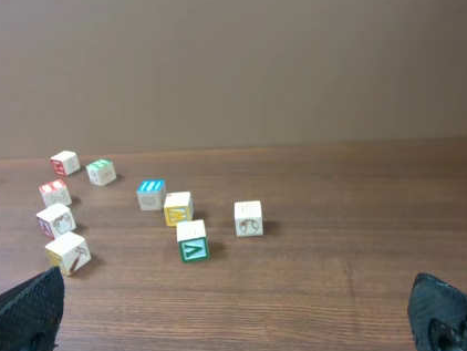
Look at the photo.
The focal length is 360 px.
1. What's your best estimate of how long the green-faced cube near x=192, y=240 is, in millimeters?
The longest measurement of the green-faced cube near x=192, y=240 is around 40 millimeters.
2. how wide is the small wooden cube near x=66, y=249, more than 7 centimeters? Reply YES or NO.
NO
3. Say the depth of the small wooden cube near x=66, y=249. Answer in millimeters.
The small wooden cube near x=66, y=249 appears at a camera distance of 368 millimeters.
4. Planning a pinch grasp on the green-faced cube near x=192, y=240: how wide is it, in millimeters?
The width of the green-faced cube near x=192, y=240 is 28 millimeters.
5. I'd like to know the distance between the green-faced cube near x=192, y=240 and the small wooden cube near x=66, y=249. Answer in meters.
Taking depth into account, the green-faced cube near x=192, y=240 and the small wooden cube near x=66, y=249 are 0.129 meters apart.
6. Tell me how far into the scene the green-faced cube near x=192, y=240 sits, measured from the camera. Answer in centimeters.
The estimated depth of the green-faced cube near x=192, y=240 from the camera is 36.9 centimeters.
